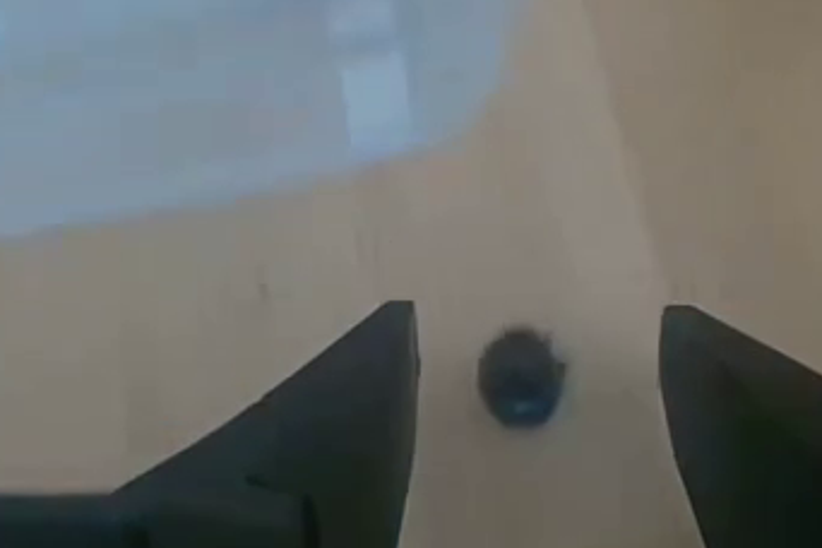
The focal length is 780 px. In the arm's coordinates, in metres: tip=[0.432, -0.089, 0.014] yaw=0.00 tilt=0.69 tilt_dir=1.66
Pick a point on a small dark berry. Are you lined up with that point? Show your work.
Small dark berry: pixel (517, 378)
Going straight down, the gripper lands at: (540, 380)
Gap right in the picture: about -0.004 m
Gap up in the picture: about 0.000 m
Picture right, in the arm's axes = (cos(yaw), sin(yaw)) = (cos(0.00), sin(0.00)) = (1.000, 0.000)
Picture up, in the arm's axes = (-sin(yaw), cos(yaw)) = (0.000, 1.000)
Move = gap right * picture right + gap up * picture up = -0.004 * (1.000, 0.000) + 0.000 * (0.000, 1.000) = (-0.004, 0.000) m
Goal = tip + move = (0.432, -0.089) + (-0.004, 0.000) = (0.428, -0.089) m
Length of the move = sqrt((-0.004)^2 + 0.000^2) = 0.004 m
Lined up (within 0.02 m)? 0.004 < 0.02, so yes
